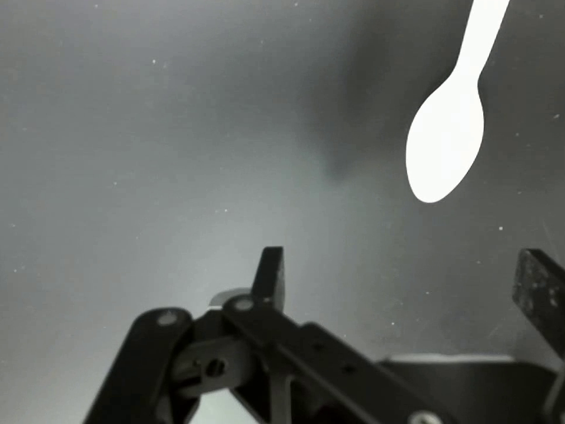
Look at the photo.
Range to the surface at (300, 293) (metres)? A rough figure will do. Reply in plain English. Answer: Measured from the camera, the surface at (300, 293) is 0.25 m away.
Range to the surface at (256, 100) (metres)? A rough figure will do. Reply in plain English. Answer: Measured from the camera, the surface at (256, 100) is 0.20 m away.
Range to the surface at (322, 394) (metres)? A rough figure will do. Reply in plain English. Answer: Measured from the camera, the surface at (322, 394) is 0.08 m away.
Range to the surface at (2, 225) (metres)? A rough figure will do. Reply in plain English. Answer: Measured from the camera, the surface at (2, 225) is 0.26 m away.
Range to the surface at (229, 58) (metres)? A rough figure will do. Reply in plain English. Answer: Measured from the camera, the surface at (229, 58) is 0.19 m away.
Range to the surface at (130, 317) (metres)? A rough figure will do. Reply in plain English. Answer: Measured from the camera, the surface at (130, 317) is 0.28 m away.
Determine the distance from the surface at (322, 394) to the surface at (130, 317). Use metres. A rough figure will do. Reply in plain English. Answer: As the crow flies, the surface at (322, 394) to the surface at (130, 317) is 0.22 m.
